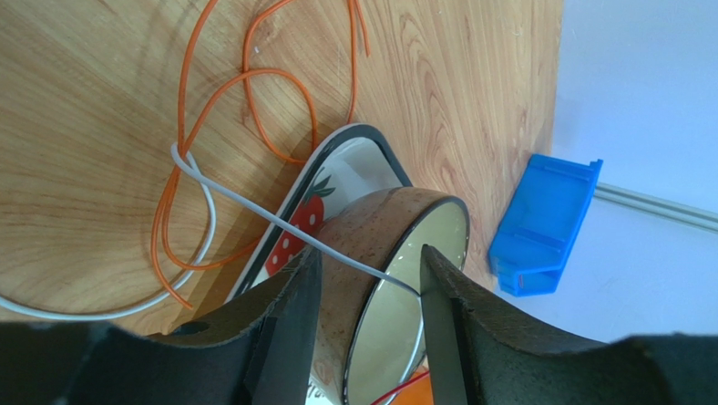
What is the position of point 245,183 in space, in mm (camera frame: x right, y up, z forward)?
(-51, 8, 179)

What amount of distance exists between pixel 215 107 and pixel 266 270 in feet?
0.288

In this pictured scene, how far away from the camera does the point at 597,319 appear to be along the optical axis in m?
0.786

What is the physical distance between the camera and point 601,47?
1.868 ft

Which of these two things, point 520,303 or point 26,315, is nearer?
point 26,315

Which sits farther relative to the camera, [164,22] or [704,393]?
[164,22]

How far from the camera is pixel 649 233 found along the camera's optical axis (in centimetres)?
81.8

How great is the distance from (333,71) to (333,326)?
0.125m

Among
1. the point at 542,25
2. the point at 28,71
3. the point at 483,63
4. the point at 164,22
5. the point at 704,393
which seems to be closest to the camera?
the point at 704,393

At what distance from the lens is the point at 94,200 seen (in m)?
0.129

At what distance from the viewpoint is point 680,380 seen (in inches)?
1.16

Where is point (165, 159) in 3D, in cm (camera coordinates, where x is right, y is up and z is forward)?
(-7.0, 1.6, 14.5)

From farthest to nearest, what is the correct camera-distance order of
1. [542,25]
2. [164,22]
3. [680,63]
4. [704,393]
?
1. [680,63]
2. [542,25]
3. [164,22]
4. [704,393]

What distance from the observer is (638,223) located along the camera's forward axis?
32.89 inches

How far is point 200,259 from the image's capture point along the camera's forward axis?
16.9 cm

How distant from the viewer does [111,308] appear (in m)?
0.146

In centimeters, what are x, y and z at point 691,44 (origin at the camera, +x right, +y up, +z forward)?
(43.6, 20.8, 49.7)

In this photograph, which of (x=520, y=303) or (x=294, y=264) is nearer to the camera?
(x=294, y=264)

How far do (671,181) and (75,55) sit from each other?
945mm

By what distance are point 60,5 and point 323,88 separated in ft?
0.367

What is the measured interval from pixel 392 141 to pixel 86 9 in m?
0.191

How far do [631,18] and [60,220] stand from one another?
647 mm

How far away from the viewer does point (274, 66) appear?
0.564 ft
